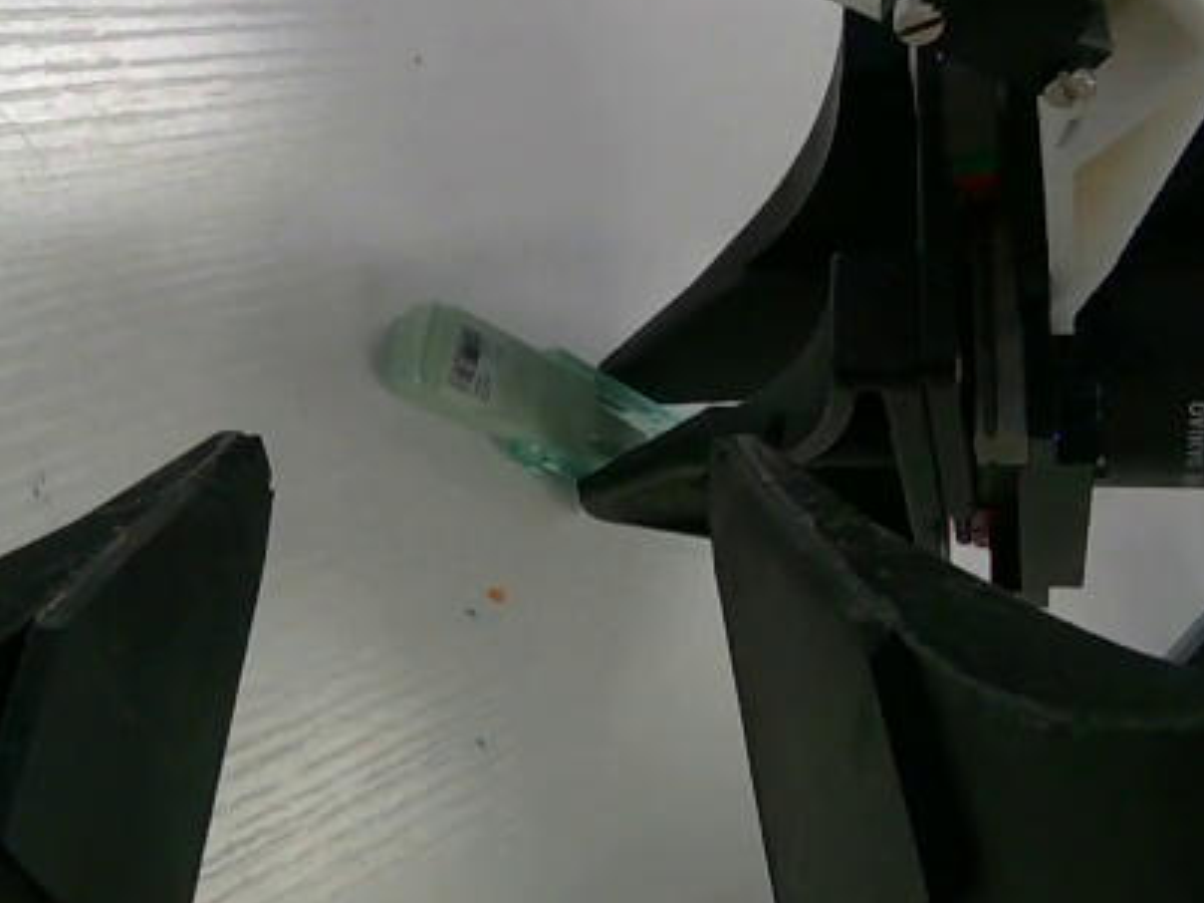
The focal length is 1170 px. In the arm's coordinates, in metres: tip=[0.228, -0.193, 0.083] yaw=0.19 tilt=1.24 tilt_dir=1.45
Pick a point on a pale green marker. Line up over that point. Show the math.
Pale green marker: pixel (560, 417)
Where the gripper would land: (208, 499)
Offset right in the image ~ 0.074 m
Offset up in the image ~ 0.020 m
Image right, in the arm's axes = (cos(yaw), sin(yaw)) = (cos(0.19), sin(0.19)) = (0.982, 0.189)
Image up, in the arm's axes = (-sin(yaw), cos(yaw)) = (-0.189, 0.982)
Move = offset right * image right + offset up * image up = 0.074 * (0.982, 0.189) + 0.020 * (-0.189, 0.982) = (0.069, 0.034) m
New position = tip + move = (0.228, -0.193) + (0.069, 0.034) = (0.297, -0.159) m
Length of the move = sqrt(0.069**2 + 0.034**2) = 0.077 m
Lined up to begin with (within 0.02 m)? 0.077 >= 0.02, so no
